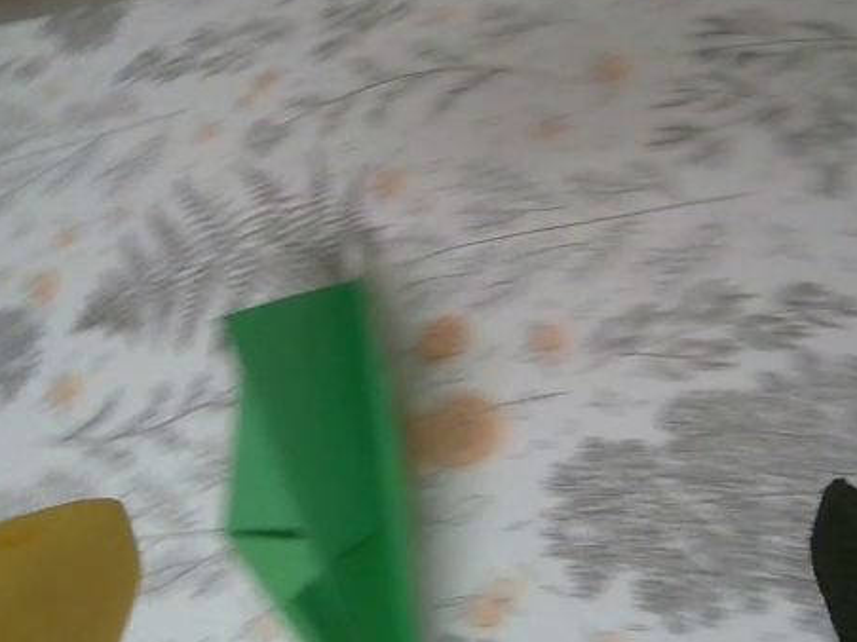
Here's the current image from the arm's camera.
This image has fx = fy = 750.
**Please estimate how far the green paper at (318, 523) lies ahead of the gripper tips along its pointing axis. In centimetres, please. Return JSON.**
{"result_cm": 13.3}

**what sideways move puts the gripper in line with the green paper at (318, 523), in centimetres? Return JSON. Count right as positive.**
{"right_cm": -5.7}

